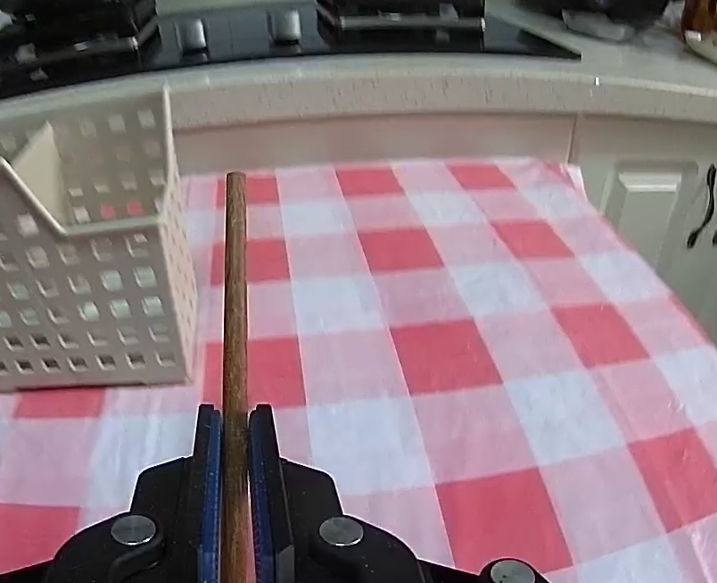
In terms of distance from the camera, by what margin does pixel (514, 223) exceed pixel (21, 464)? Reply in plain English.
0.21 meters behind.
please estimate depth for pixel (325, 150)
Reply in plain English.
Maybe 0.52 meters.
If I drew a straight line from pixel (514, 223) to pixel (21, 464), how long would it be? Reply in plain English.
I'd say 0.40 meters.
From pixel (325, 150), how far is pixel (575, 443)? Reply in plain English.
0.36 meters
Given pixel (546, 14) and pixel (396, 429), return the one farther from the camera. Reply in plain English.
Farther: pixel (546, 14)
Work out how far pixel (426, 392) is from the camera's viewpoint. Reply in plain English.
Around 0.30 meters.
